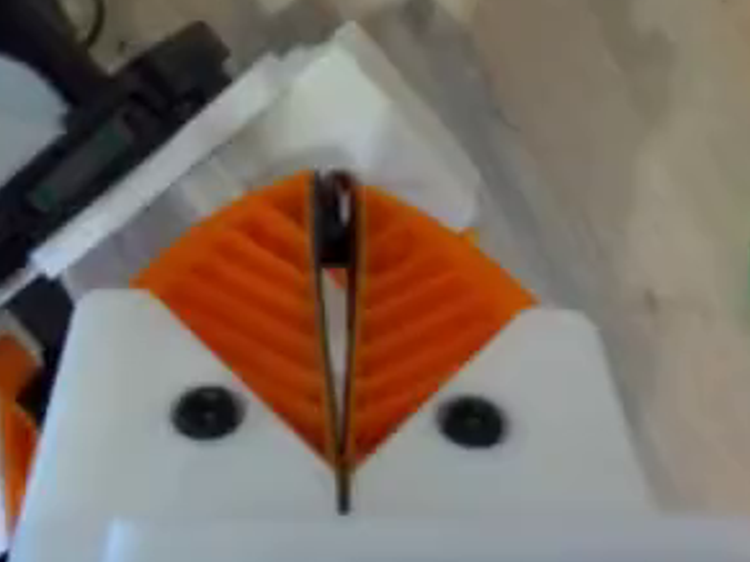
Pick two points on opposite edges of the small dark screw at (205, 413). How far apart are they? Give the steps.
Actual size ≈ 1.0 cm
Endpoints: (171, 413), (240, 413)
Size in pixels = 240 − 171 = 69 px
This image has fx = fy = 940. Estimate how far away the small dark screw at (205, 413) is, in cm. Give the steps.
Depth = focal length × actual size ÷ size in pixels = 940 × 1.0 ÷ 69 = 13.6 cm
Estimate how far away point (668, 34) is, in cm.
36.6
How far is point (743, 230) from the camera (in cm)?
38.2
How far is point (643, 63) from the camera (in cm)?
37.1
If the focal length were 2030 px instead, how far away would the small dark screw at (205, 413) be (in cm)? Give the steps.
Depth = focal length × actual size ÷ size in pixels = 2030 × 1.0 ÷ 69 = 29.4 cm
